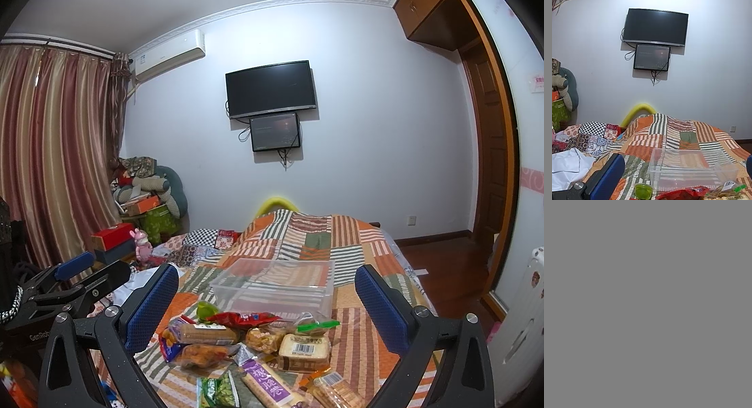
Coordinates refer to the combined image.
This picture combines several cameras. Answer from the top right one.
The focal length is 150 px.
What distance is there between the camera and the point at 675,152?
0.492 meters

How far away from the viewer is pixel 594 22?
1.585m

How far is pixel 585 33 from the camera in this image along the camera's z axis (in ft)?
5.275

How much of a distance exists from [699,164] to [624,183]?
269 millimetres

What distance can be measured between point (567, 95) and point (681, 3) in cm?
173.9

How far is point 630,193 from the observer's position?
13.80 inches

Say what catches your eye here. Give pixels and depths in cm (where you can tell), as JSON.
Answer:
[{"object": "empty clear plastic bin", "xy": [690, 168]}, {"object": "red bag", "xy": [683, 193], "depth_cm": 27.6}, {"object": "green jelly cup", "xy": [643, 191], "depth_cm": 33.4}]

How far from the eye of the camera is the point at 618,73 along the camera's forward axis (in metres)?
1.695

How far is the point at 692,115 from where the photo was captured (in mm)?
1785

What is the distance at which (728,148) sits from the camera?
673mm

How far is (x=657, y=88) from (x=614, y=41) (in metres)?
0.787

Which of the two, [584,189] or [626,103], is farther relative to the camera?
[626,103]

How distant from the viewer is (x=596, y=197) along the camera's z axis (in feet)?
0.226

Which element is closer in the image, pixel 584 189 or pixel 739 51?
pixel 584 189

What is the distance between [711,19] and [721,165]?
179.1 cm

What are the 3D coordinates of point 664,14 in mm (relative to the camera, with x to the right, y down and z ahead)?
(93, -998, 1509)

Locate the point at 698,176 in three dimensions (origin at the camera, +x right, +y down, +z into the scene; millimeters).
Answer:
(118, 206, 339)

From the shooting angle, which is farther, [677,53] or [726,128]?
[726,128]
